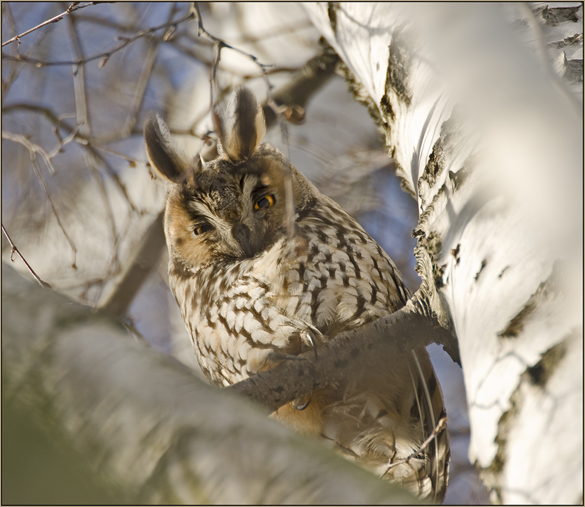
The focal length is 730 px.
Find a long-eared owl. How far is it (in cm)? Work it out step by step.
Location: (293, 294)
Endpoints: (156, 116), (440, 499)
Span in pixels = √((440 − 156)² + (499 − 116)²) = 477 px
True span ≈ 33.0 cm
Depth = focal length × true span / span in pixels = 730 × 33.0 / 477 = 50.5 cm
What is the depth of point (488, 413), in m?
0.306
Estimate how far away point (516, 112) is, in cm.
31.6
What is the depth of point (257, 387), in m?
0.390
